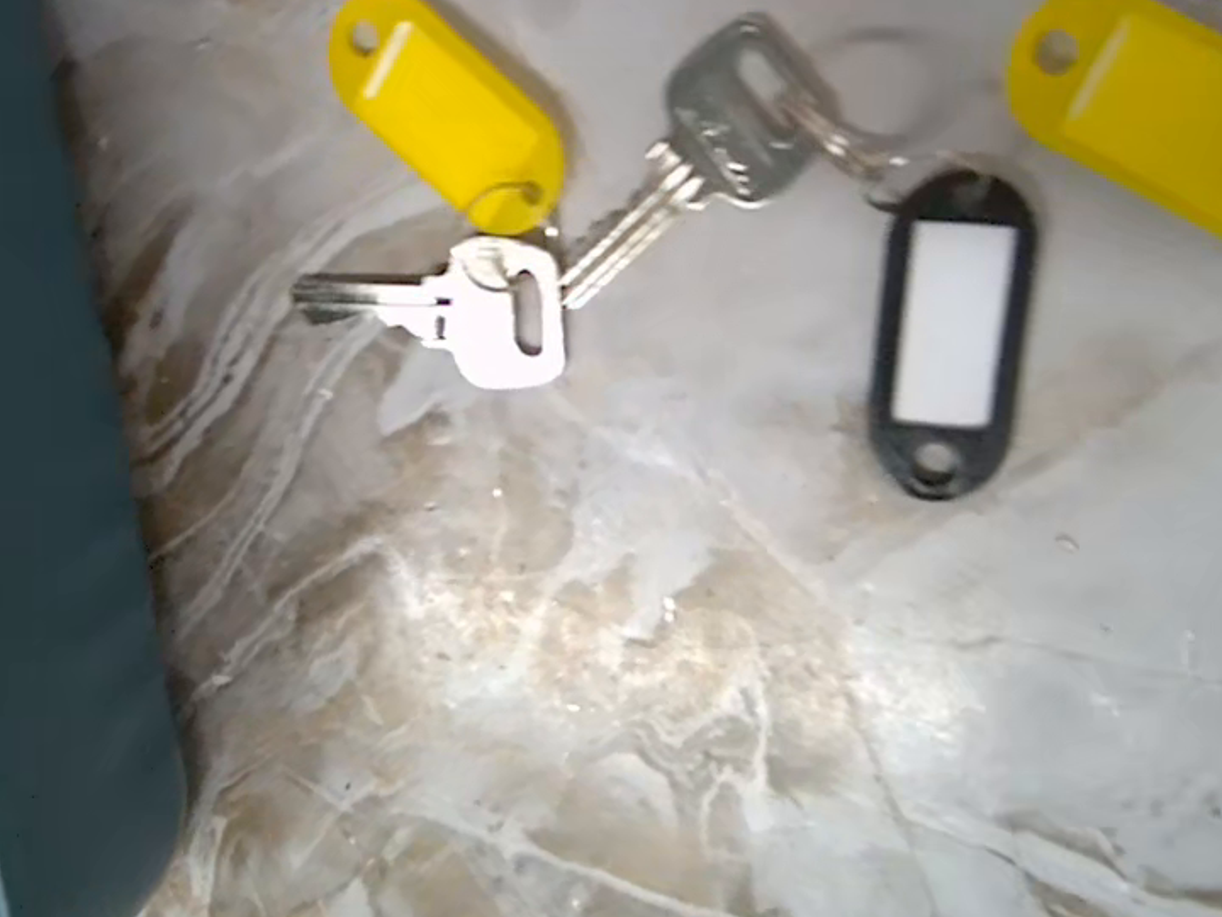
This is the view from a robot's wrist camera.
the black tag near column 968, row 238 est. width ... 22 mm
